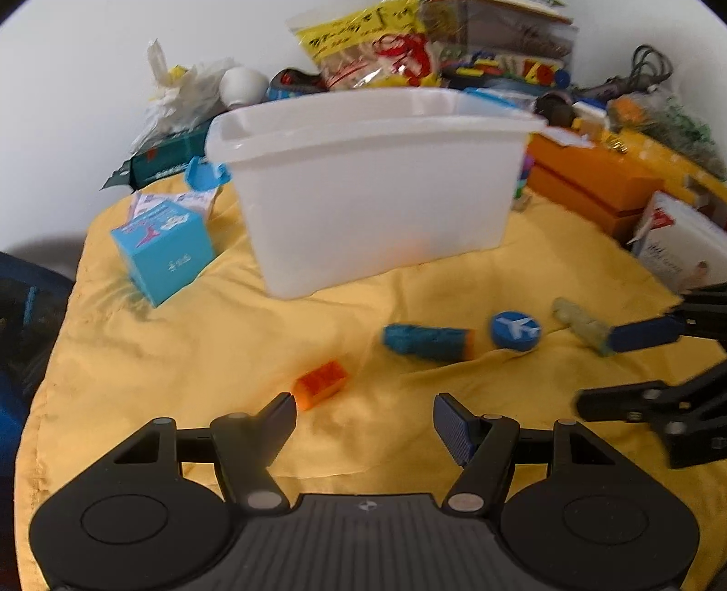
Of the surface at (535, 177) and the surface at (516, 226), the one sitting further away is the surface at (535, 177).
Along the camera's viewing axis, the surface at (168, 455) is 6.7 cm out.
The surface at (444, 398) is at a depth of 13.3 cm.
The distance between the lens and the surface at (187, 227) is 27.6 cm.
From the viewpoint of this photo, the surface at (553, 248) is 31.0 cm away.
